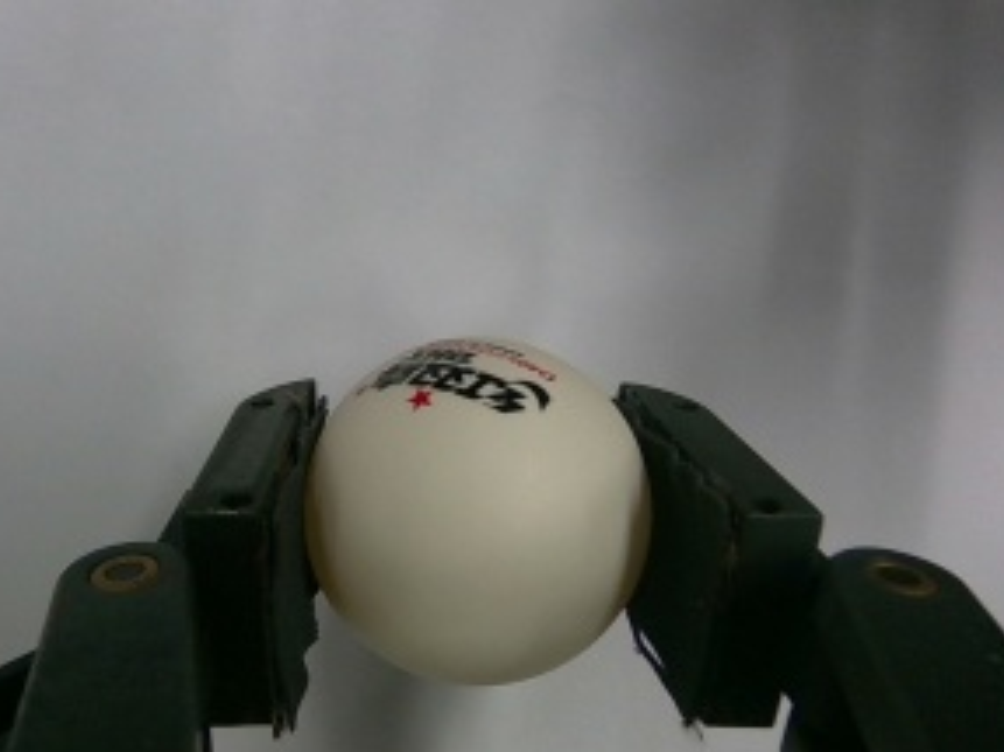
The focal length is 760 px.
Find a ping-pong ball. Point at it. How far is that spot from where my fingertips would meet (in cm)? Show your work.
Where the fingertips would meet: at (460, 470), depth ≈ 11.4 cm
Ping-pong ball: at (481, 515), depth ≈ 6.3 cm
Ahead = object depth - fingertip depth = 6.3 - 11.4 = -5.1 cm
Right of the fingertips ≈ -0.2 cm
Down from the fingertips ≈ 0.0 cm
Total distance = √(ahead² + right² + down²) = √((-5.1)² + (-0.2)² + 0.0²) = 5.1 cm
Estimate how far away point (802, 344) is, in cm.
14.6
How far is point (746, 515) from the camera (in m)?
0.064
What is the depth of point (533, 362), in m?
0.071
